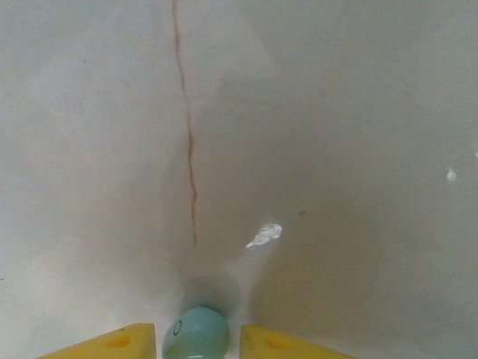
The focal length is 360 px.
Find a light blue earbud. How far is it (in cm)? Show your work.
Location: (196, 343)
Opposite edges: (169, 329), (223, 355)
Size in the image = √((223 − 169)² + (355 − 329)²) = 60 px
Real size ≈ 1.6 cm
Depth = focal length × real size ÷ size in the image = 360 × 1.6 ÷ 60 = 9.6 cm
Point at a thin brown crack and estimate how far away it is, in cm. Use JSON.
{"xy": [175, 16], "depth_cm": 6.2}
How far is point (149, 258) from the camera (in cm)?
9.3
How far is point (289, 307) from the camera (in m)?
0.09
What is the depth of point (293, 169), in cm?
6.9
